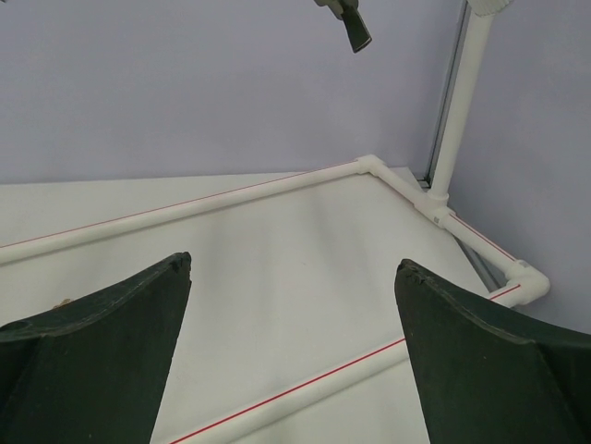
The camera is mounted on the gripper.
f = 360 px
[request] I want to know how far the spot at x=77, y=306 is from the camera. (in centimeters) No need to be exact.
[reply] 9 cm
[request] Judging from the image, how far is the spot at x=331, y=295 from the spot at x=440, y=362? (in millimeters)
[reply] 373 mm
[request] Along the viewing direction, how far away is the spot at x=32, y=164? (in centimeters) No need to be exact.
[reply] 72 cm
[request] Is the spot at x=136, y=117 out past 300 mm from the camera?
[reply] yes
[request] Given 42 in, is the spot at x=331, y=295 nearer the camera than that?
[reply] yes
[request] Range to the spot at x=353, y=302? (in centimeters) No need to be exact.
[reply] 46 cm
